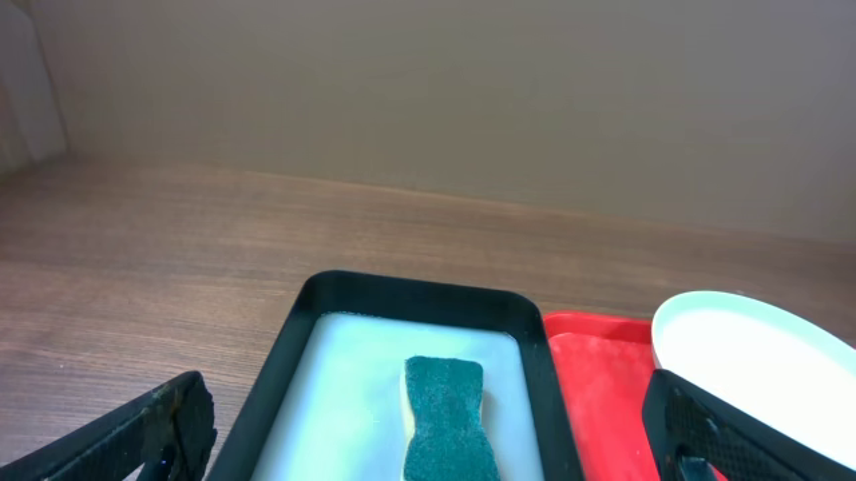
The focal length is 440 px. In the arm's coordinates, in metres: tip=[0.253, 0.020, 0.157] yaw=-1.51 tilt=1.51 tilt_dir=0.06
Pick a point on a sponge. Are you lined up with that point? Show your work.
Sponge: at (450, 453)
Going straight down, the gripper lands: below the picture
Gap right in the picture ≈ 0.029 m
Gap up in the picture ≈ 0.083 m
Picture right, in the arm's axes = (cos(yaw), sin(yaw)) = (cos(-1.51), sin(-1.51)) = (0.061, -0.998)
Picture up, in the arm's axes = (-sin(yaw), cos(yaw)) = (0.998, 0.061)
Move = gap right * picture right + gap up * picture up = 0.029 * (0.061, -0.998) + 0.083 * (0.998, 0.061) = (0.085, -0.024) m
Goal = tip + move = (0.253, 0.020) + (0.085, -0.024) = (0.338, -0.004) m
Distance to move = sqrt(0.085^2 + (-0.024)^2) = 0.088 m
Lined up (within 0.02 m)? 0.088 >= 0.02, so no
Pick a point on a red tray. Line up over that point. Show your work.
Red tray: at (598, 342)
Going straight down, the gripper lands: below the picture
Gap right in the picture ≈ 0.166 m
Gap up in the picture ≈ 0.216 m
Picture right, in the arm's axes = (cos(yaw), sin(yaw)) = (cos(-1.51), sin(-1.51)) = (0.061, -0.998)
Picture up, in the arm's axes = (-sin(yaw), cos(yaw)) = (0.998, 0.061)
Move = gap right * picture right + gap up * picture up = 0.166 * (0.061, -0.998) + 0.216 * (0.998, 0.061) = (0.226, -0.152) m
Goal = tip + move = (0.253, 0.020) + (0.226, -0.152) = (0.479, -0.132) m
Distance to move = sqrt(0.226^2 + (-0.152)^2) = 0.272 m
Already lined up (within 0.02 m)? 0.272 >= 0.02, so no
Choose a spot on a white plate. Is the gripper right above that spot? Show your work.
White plate: at (736, 345)
Going straight down, the gripper lands: below the picture
Gap right in the picture ≈ 0.292 m
Gap up in the picture ≈ 0.220 m
Picture right, in the arm's axes = (cos(yaw), sin(yaw)) = (cos(-1.51), sin(-1.51)) = (0.061, -0.998)
Picture up, in the arm's axes = (-sin(yaw), cos(yaw)) = (0.998, 0.061)
Move = gap right * picture right + gap up * picture up = 0.292 * (0.061, -0.998) + 0.220 * (0.998, 0.061) = (0.237, -0.278) m
Goal = tip + move = (0.253, 0.020) + (0.237, -0.278) = (0.490, -0.258) m
Distance to move = sqrt(0.237^2 + (-0.278)^2) = 0.365 m
Lined up (within 0.02 m)? 0.365 >= 0.02, so no
